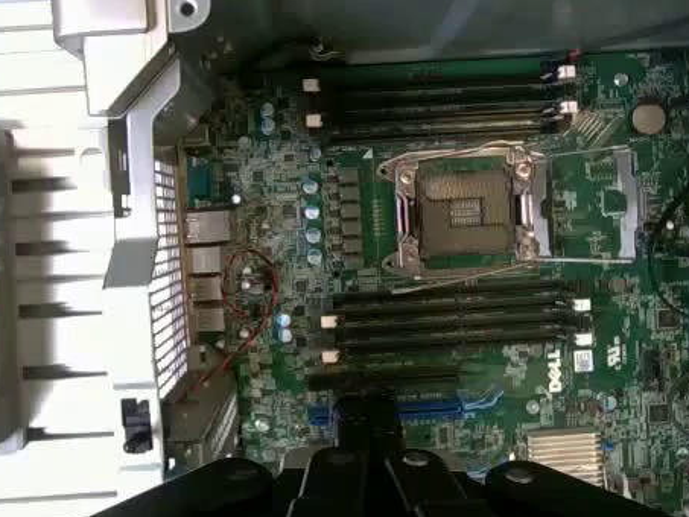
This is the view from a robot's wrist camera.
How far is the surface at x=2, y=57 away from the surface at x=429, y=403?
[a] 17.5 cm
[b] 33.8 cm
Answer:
b
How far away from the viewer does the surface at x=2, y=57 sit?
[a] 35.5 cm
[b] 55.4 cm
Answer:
a
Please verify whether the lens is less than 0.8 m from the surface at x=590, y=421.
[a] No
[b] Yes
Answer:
b
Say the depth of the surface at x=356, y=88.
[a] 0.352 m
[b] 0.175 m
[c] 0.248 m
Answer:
a
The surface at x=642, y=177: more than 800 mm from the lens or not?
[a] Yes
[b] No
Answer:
b
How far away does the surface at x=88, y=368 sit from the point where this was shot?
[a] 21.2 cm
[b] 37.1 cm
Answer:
b
